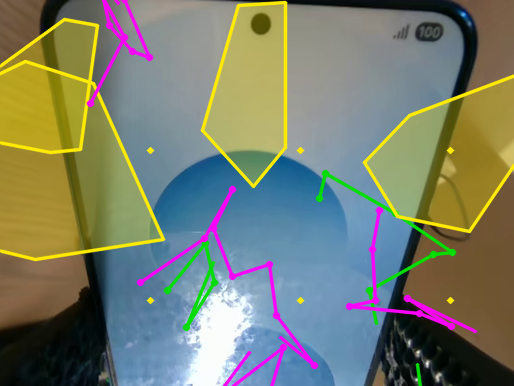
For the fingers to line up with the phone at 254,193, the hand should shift 0.3cm right.
